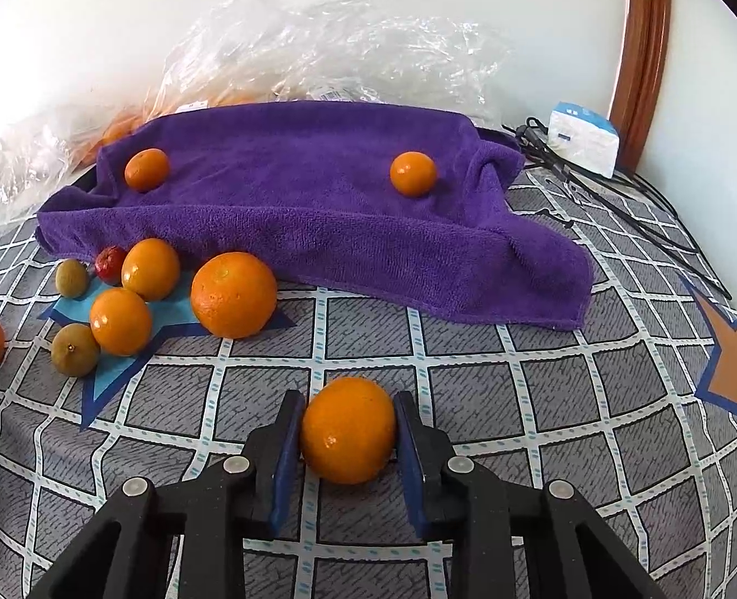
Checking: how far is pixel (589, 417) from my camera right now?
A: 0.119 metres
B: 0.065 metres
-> A
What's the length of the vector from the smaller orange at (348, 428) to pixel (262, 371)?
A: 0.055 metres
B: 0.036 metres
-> A
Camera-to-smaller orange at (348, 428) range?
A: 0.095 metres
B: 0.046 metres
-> A
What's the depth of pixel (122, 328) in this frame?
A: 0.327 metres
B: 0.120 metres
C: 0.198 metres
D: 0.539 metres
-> B
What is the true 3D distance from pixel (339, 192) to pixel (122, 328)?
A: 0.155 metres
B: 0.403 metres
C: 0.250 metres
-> A
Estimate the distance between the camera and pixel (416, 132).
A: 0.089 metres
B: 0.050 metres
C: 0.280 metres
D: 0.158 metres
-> C
